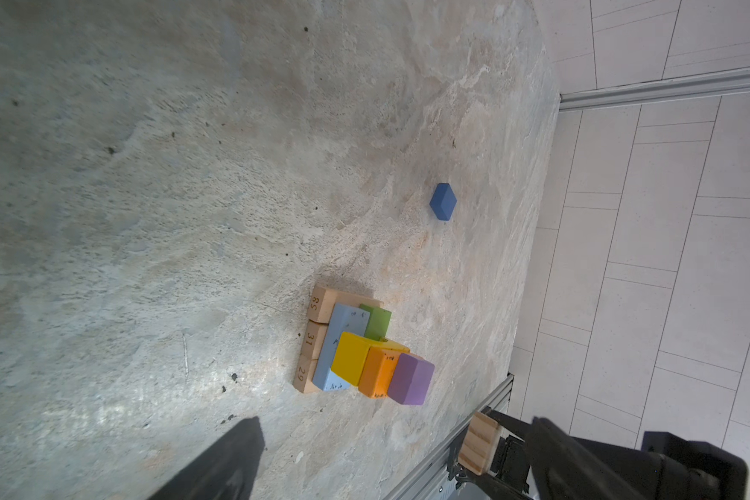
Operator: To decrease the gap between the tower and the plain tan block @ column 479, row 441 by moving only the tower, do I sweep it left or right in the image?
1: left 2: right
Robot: 2: right
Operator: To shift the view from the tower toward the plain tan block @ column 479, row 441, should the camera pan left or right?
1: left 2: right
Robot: 2: right
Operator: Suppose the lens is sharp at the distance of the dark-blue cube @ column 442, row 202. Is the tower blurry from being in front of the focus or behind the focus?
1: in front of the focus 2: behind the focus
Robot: 1: in front of the focus
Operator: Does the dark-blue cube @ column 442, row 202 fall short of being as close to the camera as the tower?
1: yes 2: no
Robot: 1: yes
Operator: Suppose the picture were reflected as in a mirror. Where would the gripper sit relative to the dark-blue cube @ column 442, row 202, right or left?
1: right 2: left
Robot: 1: right
